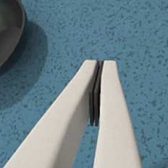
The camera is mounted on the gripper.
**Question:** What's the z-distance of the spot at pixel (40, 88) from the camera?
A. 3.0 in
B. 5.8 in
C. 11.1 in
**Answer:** C

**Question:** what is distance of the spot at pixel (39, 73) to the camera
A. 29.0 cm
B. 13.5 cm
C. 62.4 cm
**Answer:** A

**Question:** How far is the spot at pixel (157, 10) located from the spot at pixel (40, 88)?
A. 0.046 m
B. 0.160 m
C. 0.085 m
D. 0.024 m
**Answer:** B

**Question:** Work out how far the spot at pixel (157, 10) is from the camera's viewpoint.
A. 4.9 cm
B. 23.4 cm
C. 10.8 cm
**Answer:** B

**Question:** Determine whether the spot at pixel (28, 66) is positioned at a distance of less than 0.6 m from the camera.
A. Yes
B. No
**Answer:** A

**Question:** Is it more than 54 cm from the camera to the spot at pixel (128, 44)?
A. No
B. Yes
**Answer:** A

